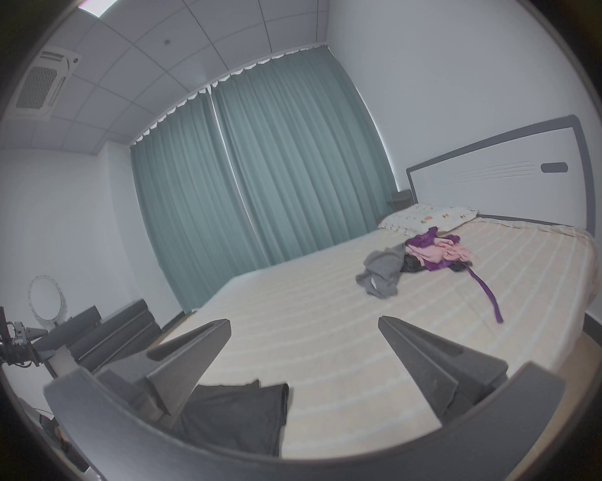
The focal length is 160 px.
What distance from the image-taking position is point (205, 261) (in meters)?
1.876

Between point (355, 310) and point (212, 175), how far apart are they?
6.385 ft

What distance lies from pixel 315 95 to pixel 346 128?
536mm

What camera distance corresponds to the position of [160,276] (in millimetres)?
1851

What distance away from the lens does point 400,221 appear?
3.551ft

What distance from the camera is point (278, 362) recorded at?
39.2 cm

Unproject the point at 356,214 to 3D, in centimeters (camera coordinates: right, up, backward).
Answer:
(61.2, 28.9, -171.6)

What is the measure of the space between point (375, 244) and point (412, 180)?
807 mm

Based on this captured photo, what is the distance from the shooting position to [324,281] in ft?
2.689

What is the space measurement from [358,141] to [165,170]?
2.461m

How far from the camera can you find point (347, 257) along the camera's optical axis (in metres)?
1.038

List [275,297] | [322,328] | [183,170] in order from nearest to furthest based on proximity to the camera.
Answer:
[322,328]
[275,297]
[183,170]

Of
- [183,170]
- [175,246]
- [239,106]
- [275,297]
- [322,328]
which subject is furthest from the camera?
[175,246]

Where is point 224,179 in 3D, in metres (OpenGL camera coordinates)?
(-0.864, 0.692, -1.671)

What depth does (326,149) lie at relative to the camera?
1.587m

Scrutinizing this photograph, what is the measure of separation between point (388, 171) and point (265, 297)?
5.801 ft

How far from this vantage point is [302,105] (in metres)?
1.502

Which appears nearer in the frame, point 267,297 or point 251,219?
point 267,297

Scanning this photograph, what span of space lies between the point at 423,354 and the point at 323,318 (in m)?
0.532

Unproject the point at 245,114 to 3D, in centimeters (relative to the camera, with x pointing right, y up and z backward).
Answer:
(-64.2, 146.0, -153.8)

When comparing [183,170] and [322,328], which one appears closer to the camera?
[322,328]

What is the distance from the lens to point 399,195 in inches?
61.23
